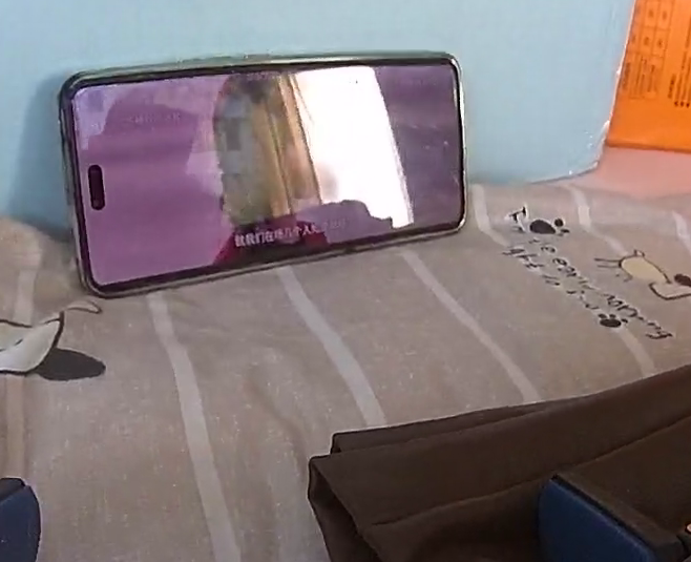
The range from the camera to the phone at (x=270, y=169) is 27.7 centimeters.
In camera coordinates, the printed bedsheet at (x=247, y=368) has a depth of 21.0 centimeters.
Between the spot at (x=290, y=443) and the spot at (x=141, y=190), the one that comes first in depth is the spot at (x=290, y=443).
The range from the camera to the spot at (x=205, y=183) is 26.5 centimeters.
The spot at (x=481, y=215) lies at roughly 33.9 centimeters from the camera.
Measured from the camera, the spot at (x=83, y=341) is 21.0 centimeters away.
